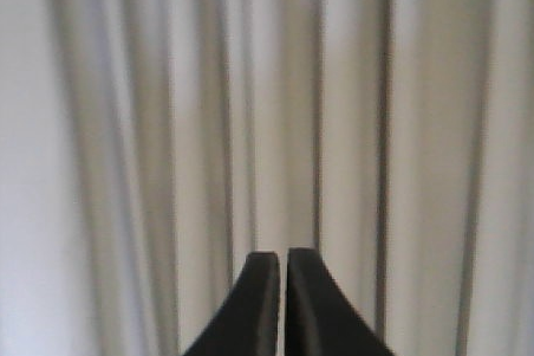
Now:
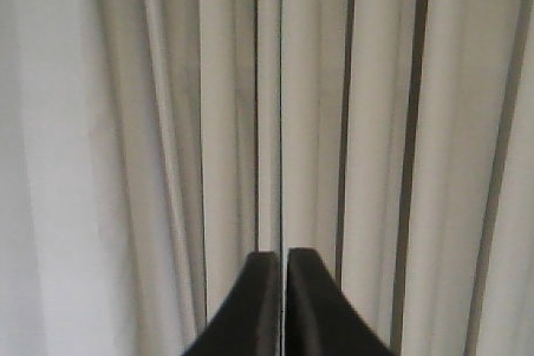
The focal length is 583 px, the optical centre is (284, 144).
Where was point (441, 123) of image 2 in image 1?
[409, 229]
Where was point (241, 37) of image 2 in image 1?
[214, 149]
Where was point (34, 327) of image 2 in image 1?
out of view
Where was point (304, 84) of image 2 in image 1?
[276, 194]
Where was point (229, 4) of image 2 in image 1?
[203, 120]
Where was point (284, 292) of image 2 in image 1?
on the gripper
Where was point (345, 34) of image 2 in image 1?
[314, 145]
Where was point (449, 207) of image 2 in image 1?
[423, 310]
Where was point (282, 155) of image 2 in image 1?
hidden
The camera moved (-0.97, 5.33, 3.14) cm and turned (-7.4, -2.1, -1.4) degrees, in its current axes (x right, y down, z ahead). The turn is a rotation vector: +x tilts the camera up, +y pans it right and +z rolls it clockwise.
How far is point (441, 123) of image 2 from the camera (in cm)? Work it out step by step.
Same point in image 1: (409, 229)
Lens distortion: small
Without the rotation = (409, 229) rotated by (7.4, 2.1, 1.4) degrees = (429, 157)
Disparity in y = 157 - 123 = 34 px
Pixels from centre = 157 - 144 = 13 px
Depth = (focal length * move down - pixels from centre * move ahead) / disparity = (583 * 5.33 - 13 * 3.14) / 34 = (3107.39 - 40.82) / 34 = 3066.57 / 34 = 90.2 cm
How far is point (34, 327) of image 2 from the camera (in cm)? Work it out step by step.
Same point in image 1: out of view, so can't triangulate
Depth: about 96.6 cm
